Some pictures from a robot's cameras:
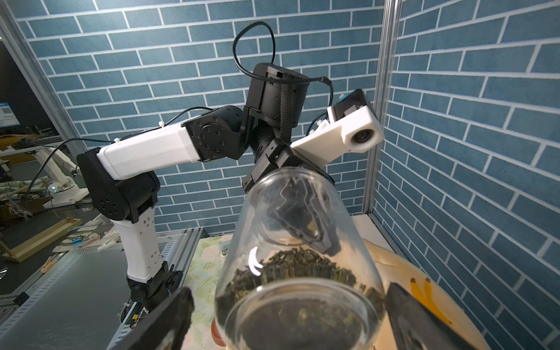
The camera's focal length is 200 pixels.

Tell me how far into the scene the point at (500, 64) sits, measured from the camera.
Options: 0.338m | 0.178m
0.338m
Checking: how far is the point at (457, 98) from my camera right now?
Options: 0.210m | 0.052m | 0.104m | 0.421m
0.421m
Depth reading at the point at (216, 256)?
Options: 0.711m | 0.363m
0.711m
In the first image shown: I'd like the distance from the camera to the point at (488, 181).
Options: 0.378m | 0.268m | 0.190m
0.378m
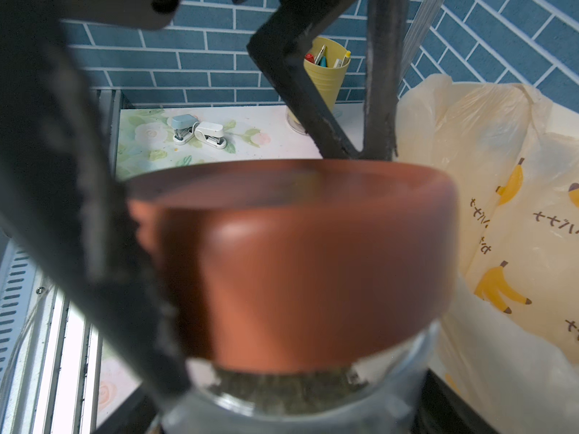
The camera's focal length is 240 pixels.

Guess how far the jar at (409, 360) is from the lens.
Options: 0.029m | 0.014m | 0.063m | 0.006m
0.063m
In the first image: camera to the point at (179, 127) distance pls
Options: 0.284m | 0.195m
0.284m
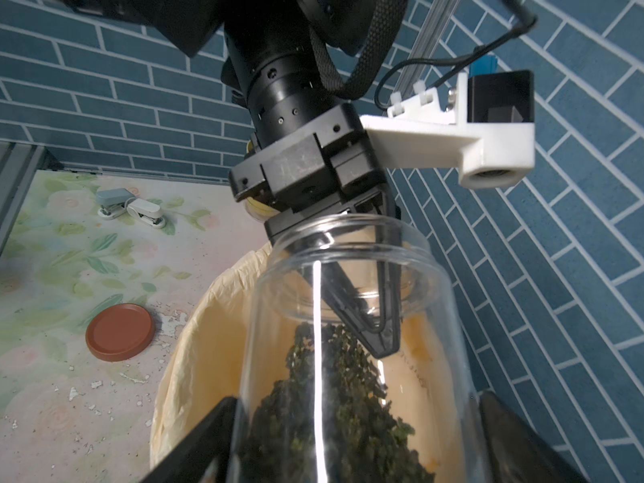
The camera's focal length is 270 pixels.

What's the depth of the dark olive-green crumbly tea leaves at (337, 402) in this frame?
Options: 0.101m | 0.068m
0.068m
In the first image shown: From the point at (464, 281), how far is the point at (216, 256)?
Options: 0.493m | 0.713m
0.713m
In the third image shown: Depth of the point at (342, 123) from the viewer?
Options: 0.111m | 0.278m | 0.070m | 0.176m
0.111m
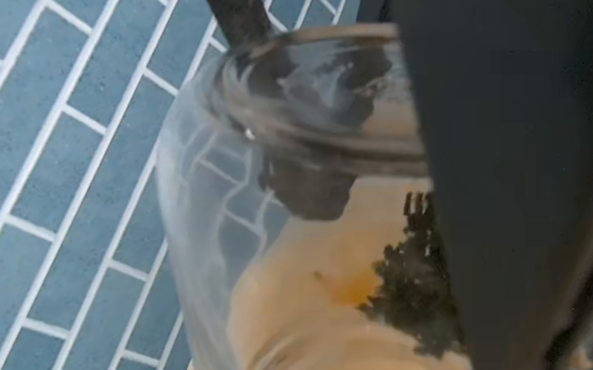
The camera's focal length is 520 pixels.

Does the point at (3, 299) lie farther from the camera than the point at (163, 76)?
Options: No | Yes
No
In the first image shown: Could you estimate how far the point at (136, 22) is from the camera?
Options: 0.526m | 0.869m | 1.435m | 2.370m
0.526m
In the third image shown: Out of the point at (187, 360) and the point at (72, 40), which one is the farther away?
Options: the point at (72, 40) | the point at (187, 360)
the point at (72, 40)
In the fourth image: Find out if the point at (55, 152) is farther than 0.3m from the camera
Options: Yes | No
Yes
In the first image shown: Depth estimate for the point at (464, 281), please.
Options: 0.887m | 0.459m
0.459m
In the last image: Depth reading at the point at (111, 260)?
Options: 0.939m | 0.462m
0.462m
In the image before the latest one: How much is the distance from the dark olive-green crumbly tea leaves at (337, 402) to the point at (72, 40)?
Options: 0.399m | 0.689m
0.689m
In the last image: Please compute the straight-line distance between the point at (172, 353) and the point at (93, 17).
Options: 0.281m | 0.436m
0.281m
